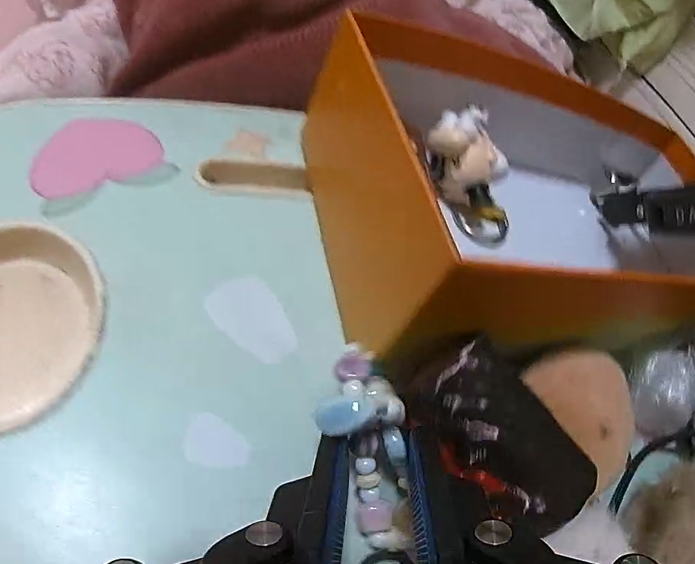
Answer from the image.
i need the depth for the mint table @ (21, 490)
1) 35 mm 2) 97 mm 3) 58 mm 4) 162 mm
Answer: 2)
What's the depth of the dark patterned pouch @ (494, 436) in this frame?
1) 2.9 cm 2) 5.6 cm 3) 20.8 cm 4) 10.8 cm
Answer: 4)
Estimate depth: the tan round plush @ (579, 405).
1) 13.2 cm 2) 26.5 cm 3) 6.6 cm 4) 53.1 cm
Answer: 1)
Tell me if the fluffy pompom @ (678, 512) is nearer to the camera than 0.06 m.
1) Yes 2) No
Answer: 2)
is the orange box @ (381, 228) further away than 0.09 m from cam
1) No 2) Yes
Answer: 2)
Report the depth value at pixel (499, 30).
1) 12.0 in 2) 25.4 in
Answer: 1)
